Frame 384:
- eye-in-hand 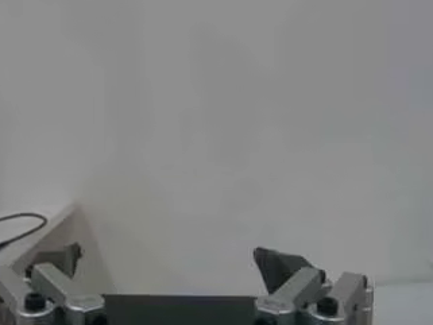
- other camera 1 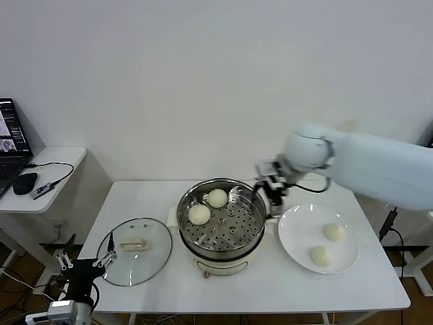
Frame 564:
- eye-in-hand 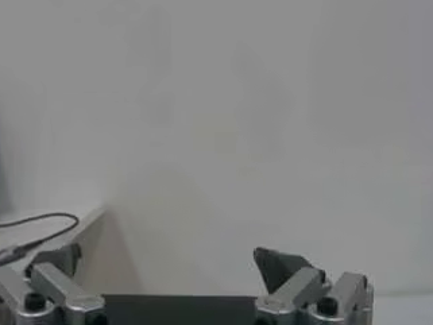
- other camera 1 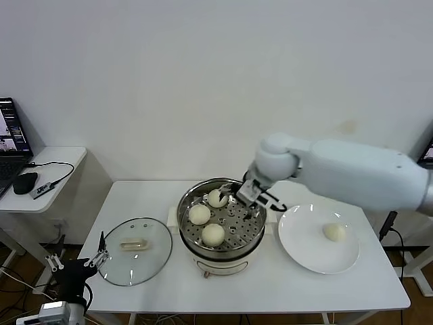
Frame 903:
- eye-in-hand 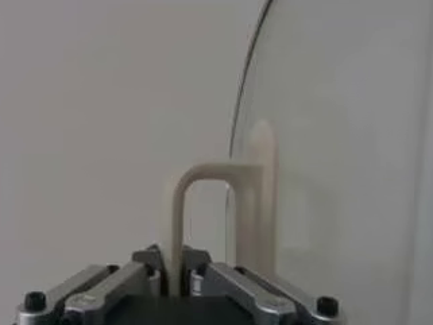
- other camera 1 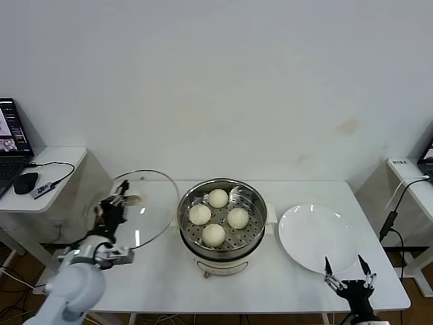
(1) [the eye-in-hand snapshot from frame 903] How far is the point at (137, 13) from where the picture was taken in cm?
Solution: 59.0 cm
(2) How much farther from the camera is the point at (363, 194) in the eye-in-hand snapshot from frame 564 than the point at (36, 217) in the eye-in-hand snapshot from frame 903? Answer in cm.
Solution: 11.1 cm
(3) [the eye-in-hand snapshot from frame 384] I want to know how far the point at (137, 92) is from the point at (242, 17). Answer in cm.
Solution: 20.9 cm
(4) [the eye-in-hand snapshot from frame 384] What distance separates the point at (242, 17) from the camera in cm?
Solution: 71.3 cm
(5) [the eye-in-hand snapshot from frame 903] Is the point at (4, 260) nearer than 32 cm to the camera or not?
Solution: no
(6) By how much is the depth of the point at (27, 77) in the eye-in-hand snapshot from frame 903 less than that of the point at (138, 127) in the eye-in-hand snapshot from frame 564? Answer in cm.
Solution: 17.7 cm
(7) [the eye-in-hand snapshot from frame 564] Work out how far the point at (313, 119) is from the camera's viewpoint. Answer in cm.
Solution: 72.3 cm
